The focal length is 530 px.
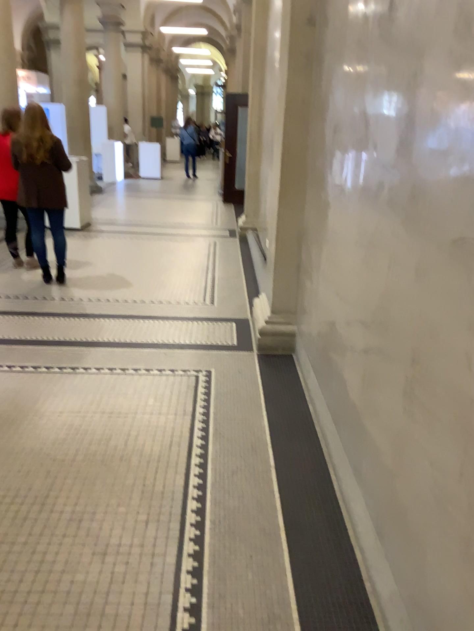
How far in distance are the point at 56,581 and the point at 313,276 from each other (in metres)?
1.87

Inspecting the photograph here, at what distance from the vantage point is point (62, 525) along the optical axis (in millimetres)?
2100

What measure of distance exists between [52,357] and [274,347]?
5.08 feet

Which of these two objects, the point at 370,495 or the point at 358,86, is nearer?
the point at 370,495

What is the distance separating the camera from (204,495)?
91.0 inches

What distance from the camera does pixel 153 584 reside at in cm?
185

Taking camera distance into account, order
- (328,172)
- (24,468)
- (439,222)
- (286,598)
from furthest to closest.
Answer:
(328,172)
(24,468)
(286,598)
(439,222)

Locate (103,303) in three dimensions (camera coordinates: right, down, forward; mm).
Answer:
(-1190, -93, 4668)

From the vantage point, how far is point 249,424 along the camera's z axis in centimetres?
289

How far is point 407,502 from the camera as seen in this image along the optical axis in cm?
150

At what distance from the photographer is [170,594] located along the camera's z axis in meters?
1.82

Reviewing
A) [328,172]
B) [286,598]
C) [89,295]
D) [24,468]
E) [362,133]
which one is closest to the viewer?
[286,598]

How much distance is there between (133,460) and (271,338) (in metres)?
1.60

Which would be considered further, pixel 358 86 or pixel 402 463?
pixel 358 86

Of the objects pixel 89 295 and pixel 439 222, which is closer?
pixel 439 222

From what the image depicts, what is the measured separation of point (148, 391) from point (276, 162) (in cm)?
170

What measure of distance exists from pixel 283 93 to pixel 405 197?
2053 mm

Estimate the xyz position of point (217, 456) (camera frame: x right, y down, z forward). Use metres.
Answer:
(-0.10, 0.70, 2.59)

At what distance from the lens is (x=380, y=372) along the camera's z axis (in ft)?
5.84

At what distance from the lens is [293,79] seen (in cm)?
324

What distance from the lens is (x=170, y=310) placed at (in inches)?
178

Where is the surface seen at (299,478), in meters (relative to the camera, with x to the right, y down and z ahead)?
(0.28, 0.76, 2.44)

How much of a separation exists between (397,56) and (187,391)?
2.18 m
